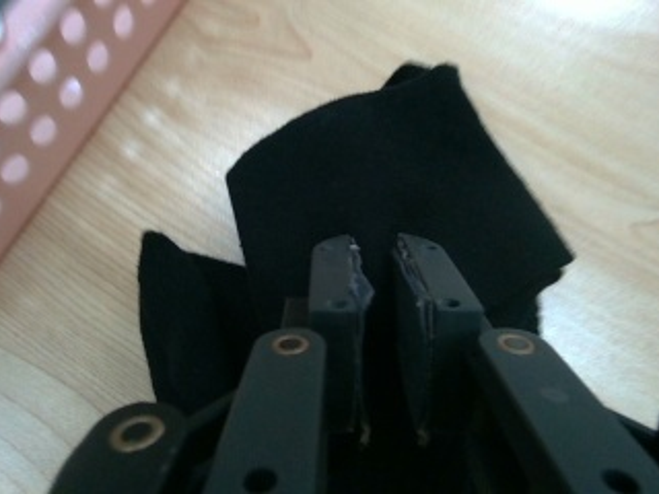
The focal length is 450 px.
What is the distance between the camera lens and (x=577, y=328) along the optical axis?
0.15m

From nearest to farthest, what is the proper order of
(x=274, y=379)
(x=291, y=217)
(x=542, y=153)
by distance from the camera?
(x=274, y=379)
(x=291, y=217)
(x=542, y=153)

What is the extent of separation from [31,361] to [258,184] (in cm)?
10.6

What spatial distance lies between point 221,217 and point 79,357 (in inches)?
2.68

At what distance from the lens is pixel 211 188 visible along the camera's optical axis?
16.4 cm

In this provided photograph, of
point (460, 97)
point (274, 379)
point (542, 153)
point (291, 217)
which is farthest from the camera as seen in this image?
point (542, 153)

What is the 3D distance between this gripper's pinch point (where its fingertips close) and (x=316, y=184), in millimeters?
26

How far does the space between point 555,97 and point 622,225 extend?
2.14 inches

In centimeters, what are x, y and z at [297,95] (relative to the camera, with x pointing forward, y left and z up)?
(17.0, 1.2, 5.8)

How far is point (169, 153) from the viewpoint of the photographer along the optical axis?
166mm

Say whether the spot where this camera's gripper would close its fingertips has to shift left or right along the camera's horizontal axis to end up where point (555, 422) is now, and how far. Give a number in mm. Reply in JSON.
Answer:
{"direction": "right", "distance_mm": 16}

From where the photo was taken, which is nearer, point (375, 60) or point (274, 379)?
point (274, 379)

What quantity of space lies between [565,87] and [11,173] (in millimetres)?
197

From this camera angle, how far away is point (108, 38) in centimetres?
14.8

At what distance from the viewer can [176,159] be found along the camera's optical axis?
16.6 cm

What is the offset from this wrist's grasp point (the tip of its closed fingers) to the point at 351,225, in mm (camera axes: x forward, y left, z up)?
(-3, 5, 12)

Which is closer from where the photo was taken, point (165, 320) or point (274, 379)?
point (274, 379)

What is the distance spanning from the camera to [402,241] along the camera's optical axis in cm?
10.4

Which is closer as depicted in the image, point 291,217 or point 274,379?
point 274,379

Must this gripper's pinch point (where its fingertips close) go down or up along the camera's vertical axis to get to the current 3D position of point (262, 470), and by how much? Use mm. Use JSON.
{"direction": "down", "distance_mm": 18}

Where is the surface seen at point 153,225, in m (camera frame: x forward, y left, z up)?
(0.162, 0.063, 0.008)

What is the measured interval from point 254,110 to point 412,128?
0.07 meters

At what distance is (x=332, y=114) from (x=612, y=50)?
12.7 centimetres

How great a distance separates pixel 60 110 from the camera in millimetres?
145

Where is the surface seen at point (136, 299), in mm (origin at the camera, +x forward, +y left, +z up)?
(157, 67, -18)

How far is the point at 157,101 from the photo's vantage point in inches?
6.68

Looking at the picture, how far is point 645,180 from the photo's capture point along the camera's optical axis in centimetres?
16.4
